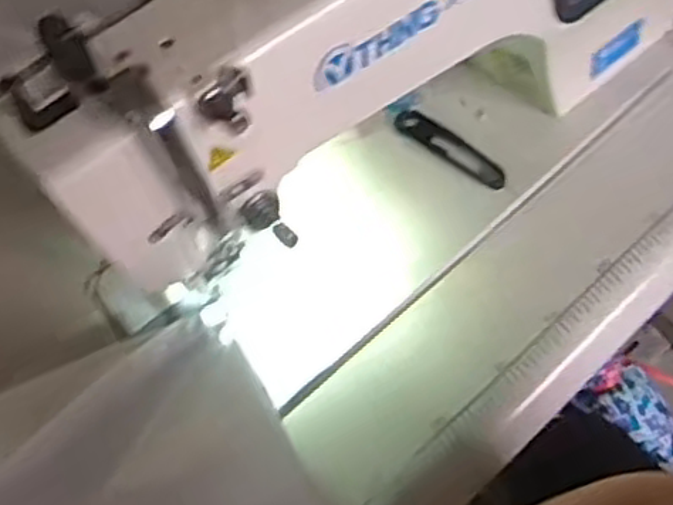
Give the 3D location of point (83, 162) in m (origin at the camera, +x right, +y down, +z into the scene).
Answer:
(-0.114, -0.042, 0.406)

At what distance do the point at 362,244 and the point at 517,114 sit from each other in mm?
161

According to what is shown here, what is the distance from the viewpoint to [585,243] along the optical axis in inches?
23.25

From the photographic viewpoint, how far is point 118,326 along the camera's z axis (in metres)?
0.626

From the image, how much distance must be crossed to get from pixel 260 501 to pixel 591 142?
339 mm

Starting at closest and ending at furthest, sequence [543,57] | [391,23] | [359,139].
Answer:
[391,23] < [543,57] < [359,139]

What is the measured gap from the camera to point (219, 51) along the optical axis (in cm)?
41.8

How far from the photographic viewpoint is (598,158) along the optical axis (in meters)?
0.608

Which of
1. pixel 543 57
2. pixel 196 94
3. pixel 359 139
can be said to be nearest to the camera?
pixel 196 94

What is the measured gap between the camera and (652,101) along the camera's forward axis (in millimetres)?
628

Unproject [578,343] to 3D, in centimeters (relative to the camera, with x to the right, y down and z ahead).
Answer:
(15.9, 6.0, 55.8)

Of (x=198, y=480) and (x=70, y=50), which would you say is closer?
(x=70, y=50)

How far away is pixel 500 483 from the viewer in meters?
0.891

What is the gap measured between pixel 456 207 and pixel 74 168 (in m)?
0.295

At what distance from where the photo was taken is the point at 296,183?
2.088 feet

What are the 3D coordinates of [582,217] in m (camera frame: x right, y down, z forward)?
(0.175, -0.024, 0.593)

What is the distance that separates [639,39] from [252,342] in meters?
0.374

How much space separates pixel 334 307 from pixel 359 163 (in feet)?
0.359

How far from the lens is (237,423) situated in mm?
516

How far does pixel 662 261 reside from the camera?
0.574 m

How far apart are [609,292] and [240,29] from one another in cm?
30.7

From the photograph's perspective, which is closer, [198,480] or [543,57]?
[198,480]

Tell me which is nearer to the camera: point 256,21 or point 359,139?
point 256,21
